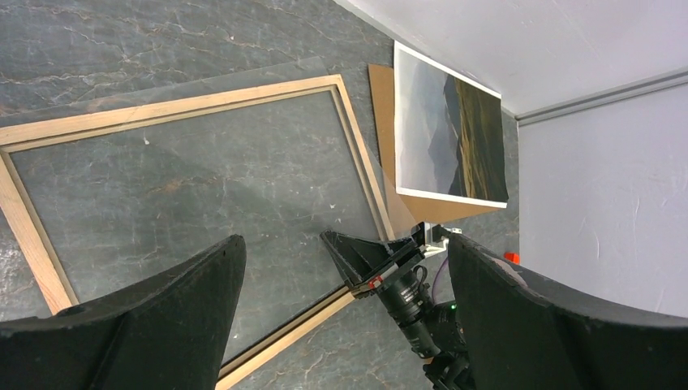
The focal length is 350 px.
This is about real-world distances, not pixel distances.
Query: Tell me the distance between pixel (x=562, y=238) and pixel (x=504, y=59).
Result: Roughly 46.0 centimetres.
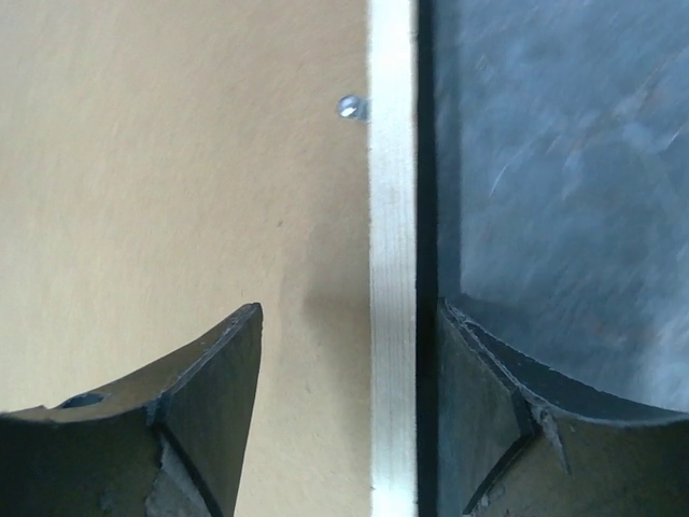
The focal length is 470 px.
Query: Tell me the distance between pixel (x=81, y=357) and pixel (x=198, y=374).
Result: Roughly 19.8 centimetres.
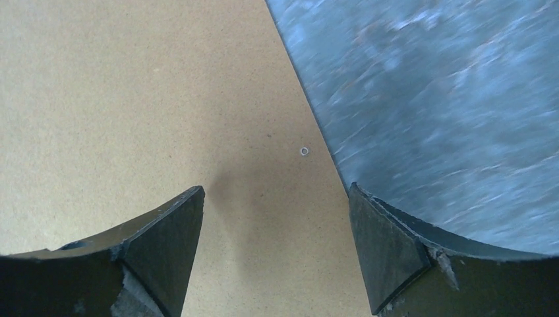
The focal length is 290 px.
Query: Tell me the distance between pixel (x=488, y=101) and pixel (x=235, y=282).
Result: Roughly 17.1 centimetres.
